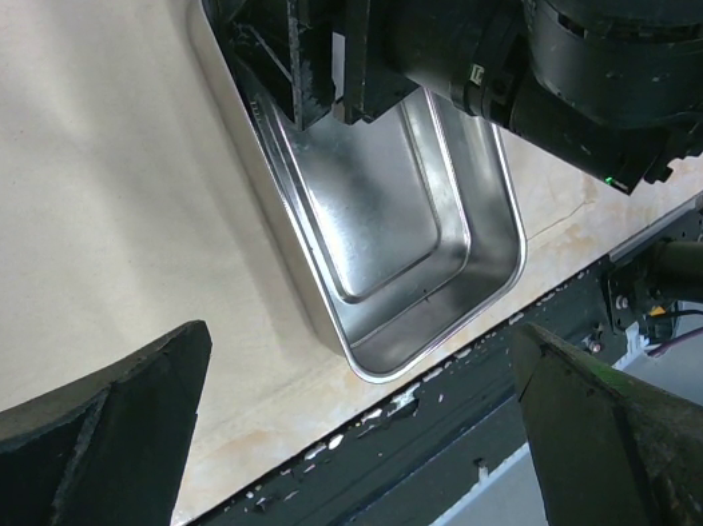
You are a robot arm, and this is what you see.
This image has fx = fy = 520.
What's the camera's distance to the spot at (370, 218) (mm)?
337 mm

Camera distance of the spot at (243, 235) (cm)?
29.0 cm

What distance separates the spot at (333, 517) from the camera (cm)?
35.0 cm

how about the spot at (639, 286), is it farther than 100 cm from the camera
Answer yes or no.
no

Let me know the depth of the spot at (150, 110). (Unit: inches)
10.1 in

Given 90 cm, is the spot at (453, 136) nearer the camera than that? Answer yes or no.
yes

